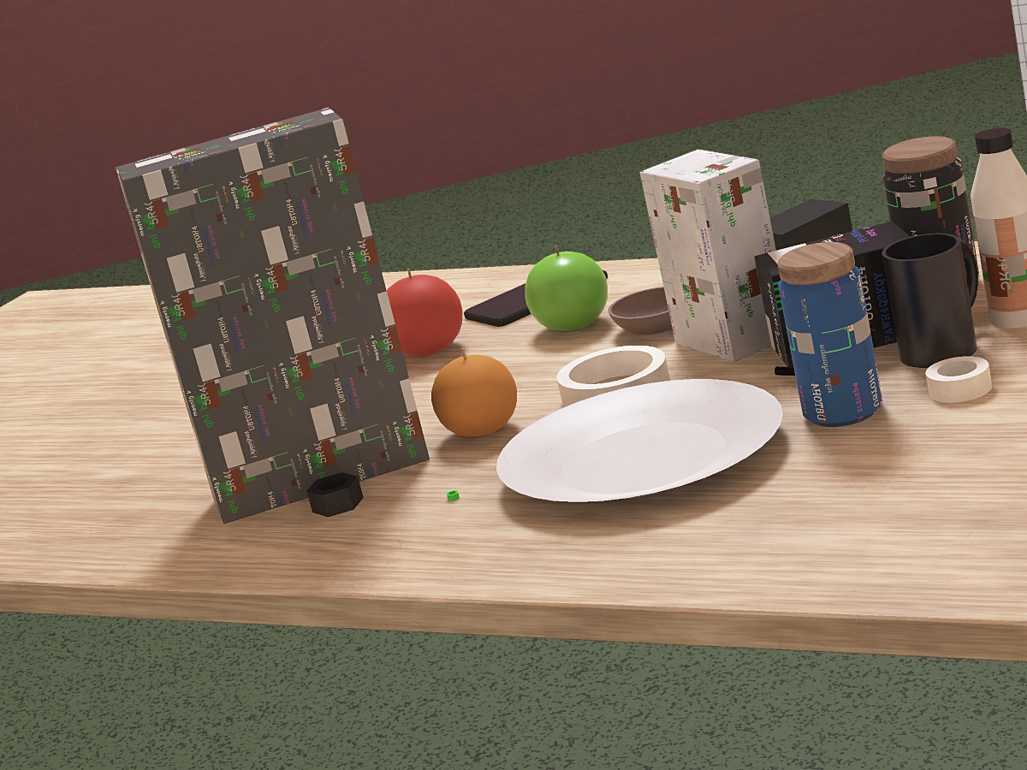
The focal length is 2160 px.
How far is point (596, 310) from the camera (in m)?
2.07
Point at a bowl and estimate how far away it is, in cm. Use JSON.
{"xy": [642, 311], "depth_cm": 207.1}
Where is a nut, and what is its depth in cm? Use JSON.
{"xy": [335, 494], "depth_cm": 178.4}
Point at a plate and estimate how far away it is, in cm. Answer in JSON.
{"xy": [639, 441], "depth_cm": 178.2}
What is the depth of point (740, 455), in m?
1.67
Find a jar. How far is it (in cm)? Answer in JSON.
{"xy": [829, 334], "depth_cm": 169.3}
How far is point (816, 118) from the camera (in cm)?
502.7
